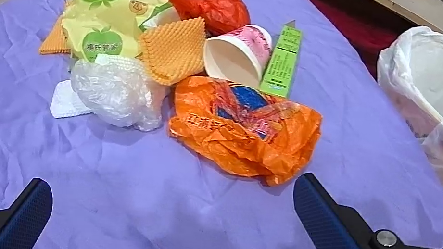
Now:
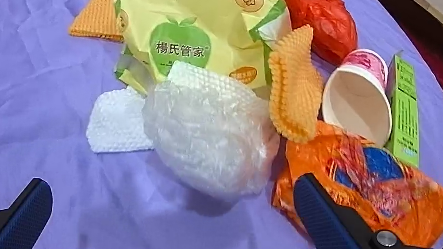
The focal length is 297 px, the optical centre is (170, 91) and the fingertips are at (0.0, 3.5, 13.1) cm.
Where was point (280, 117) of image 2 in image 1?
[152, 70]
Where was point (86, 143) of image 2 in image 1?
[49, 113]
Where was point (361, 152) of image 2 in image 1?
[231, 91]
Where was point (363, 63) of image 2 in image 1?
[234, 33]
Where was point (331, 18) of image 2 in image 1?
[218, 9]
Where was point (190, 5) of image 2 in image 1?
[105, 18]
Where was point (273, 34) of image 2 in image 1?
[154, 25]
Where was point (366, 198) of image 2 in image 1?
[241, 124]
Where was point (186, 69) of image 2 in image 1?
[105, 57]
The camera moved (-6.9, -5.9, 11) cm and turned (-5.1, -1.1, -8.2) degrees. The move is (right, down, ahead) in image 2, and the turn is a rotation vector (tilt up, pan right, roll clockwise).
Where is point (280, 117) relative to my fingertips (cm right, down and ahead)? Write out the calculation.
Match in image 1: (152, 70)
Lens distortion: small
Without the rotation = (152, 70) rotated by (5.1, 1.1, 8.2) degrees = (163, 41)
Disparity in x = 163 - 280 = -117 px
Pixels from centre = 163 - 170 = -7 px
Depth = (focal length × move right - pixels from centre × move ahead) / disparity = (297 × (-6.9) - (-7) × 11) / (-117) = (-2049.3 - (-77)) / (-117) = -1972.3 / (-117) = 16.9 cm
Right of the camera ≈ 6.6 cm
Down from the camera ≈ 1.5 cm
Offset = (right, down, depth) - fingertips = (6.6, 1.5, 16.9) - (0.0, 3.5, 13.1) = (6.6, -2.0, 3.8) cm
Between the fingers? no
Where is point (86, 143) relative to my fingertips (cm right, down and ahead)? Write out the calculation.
Match in image 1: (49, 113)
Lens distortion: small
Without the rotation = (49, 113) rotated by (5.1, 1.1, 8.2) degrees = (56, 70)
Disparity in y = 70 - 143 = -73 px
Pixels from centre = 70 - 91 = -21 px
Depth = (focal length × move down - pixels from centre × move ahead) / disparity = (297 × (-5.9) - (-21) × 11) / (-73) = (-1752.3 - (-231)) / (-73) = -1521.3 / (-73) = 20.8 cm
Right of the camera ≈ -6.1 cm
Down from the camera ≈ 3.8 cm
Offset = (right, down, depth) - fingertips = (-6.1, 3.8, 20.8) - (0.0, 3.5, 13.1) = (-6.1, 0.3, 7.7) cm
Between the fingers? no
